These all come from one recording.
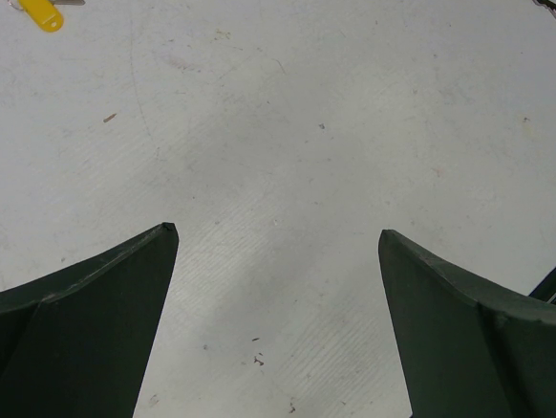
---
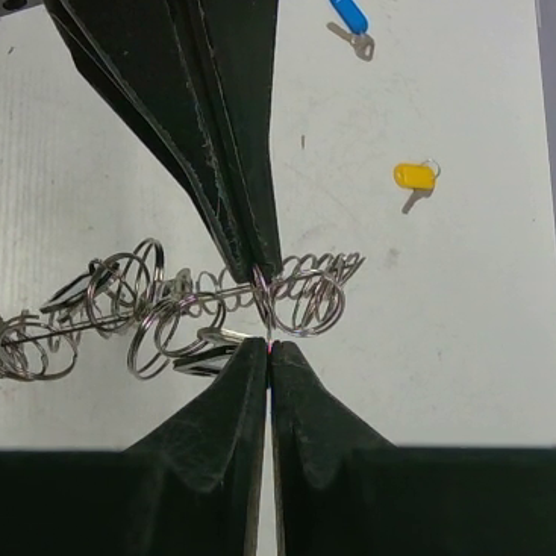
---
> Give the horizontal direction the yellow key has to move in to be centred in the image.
left
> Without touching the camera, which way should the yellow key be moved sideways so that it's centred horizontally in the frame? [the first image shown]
right
